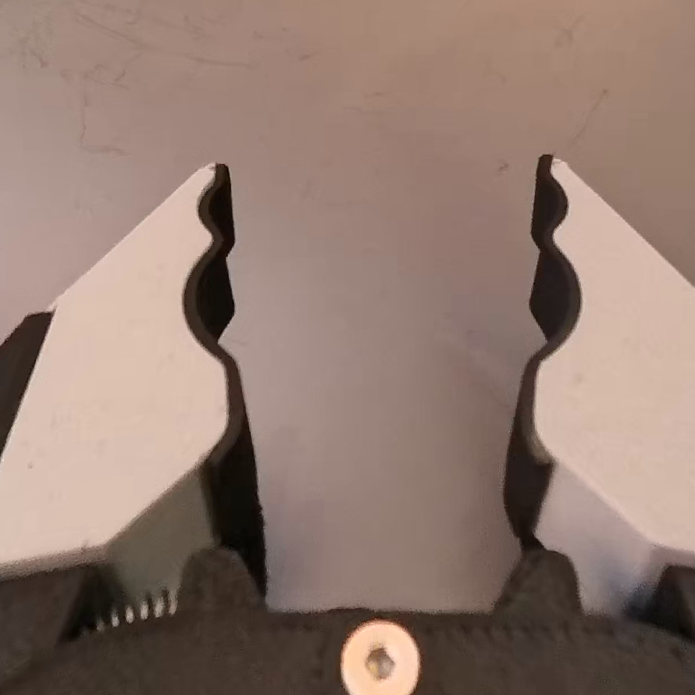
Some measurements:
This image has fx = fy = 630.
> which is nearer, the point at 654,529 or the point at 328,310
the point at 654,529
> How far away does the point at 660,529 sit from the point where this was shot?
65 millimeters
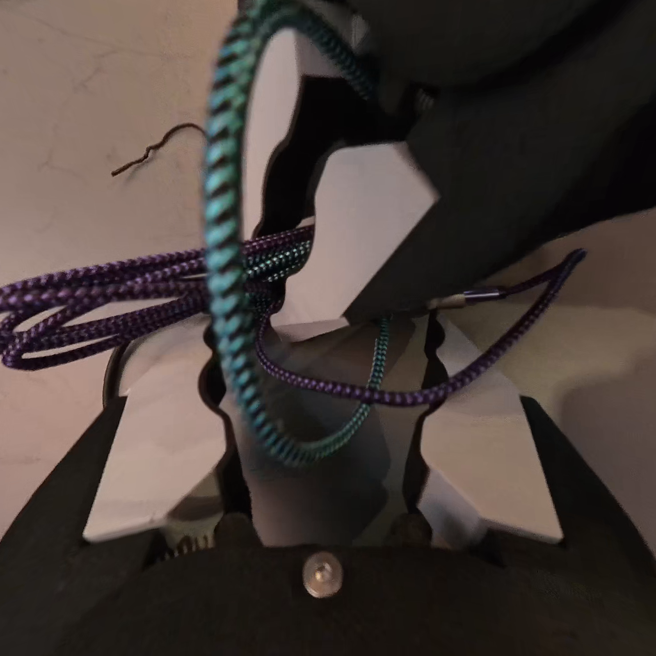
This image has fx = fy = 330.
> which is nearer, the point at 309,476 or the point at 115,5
the point at 309,476
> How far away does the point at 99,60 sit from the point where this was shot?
177 millimeters
